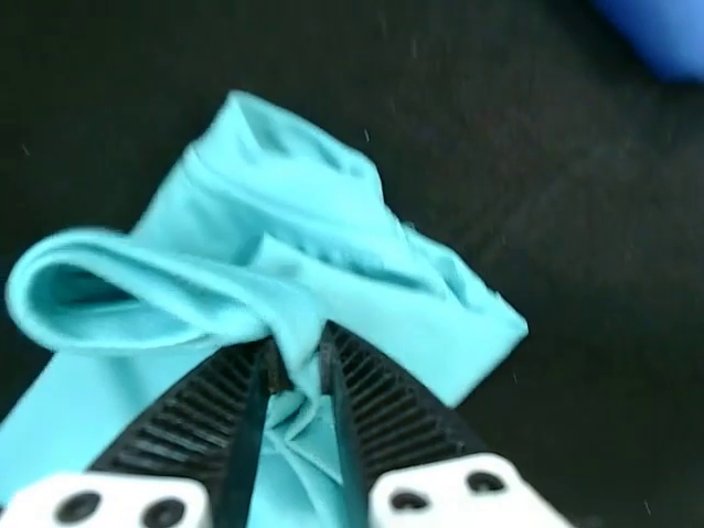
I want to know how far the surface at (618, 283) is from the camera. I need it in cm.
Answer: That's 16.7 cm.
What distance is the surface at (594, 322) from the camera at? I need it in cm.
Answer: It's about 16.8 cm away.
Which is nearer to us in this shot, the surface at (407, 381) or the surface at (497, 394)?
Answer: The surface at (407, 381) is closer.
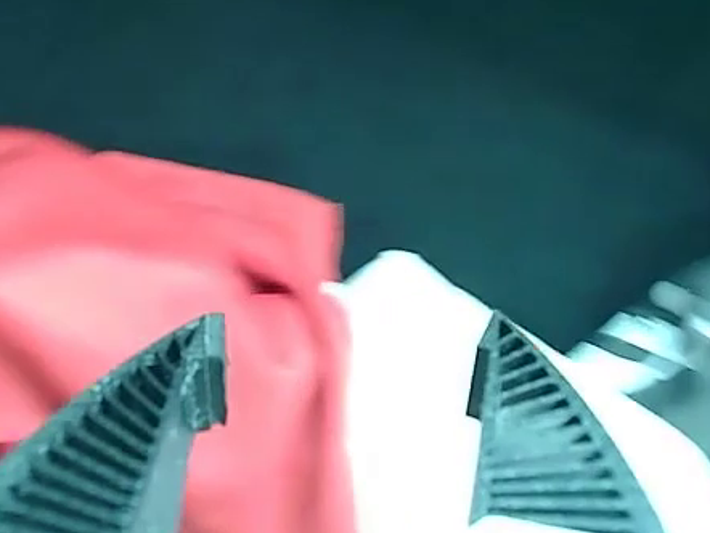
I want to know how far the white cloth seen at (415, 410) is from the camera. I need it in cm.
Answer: That's 31.1 cm.
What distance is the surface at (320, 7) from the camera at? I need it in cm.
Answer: It's about 37.2 cm away.
